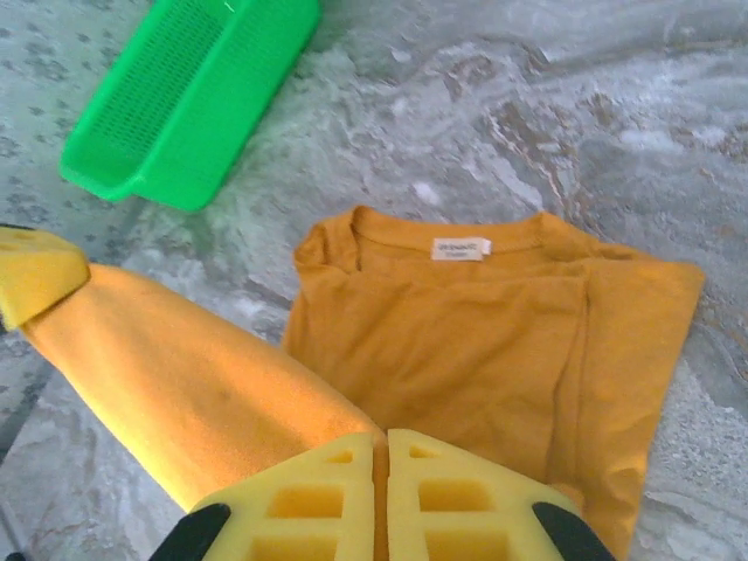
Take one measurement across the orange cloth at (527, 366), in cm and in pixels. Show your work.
Real size ≈ 25.5 cm
Edge pixels: (301, 285), (658, 413)
Size in pixels = √((658 − 301)² + (413 − 285)²) = 379 px
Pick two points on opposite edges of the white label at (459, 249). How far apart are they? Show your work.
Real size ≈ 3.8 cm
Edge pixels: (433, 249), (484, 249)
Size in pixels = 484 − 433 = 51 px
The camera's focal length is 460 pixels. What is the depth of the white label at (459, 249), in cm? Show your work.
Depth = focal length × real size ÷ size in pixels = 460 × 3.8 ÷ 51 = 34.3 cm
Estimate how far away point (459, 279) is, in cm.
31.3
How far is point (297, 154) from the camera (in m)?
0.481
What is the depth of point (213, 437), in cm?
13.1
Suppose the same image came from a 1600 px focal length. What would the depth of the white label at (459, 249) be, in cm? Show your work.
Depth = focal length × real size ÷ size in pixels = 1600 × 3.8 ÷ 51 = 119.2 cm
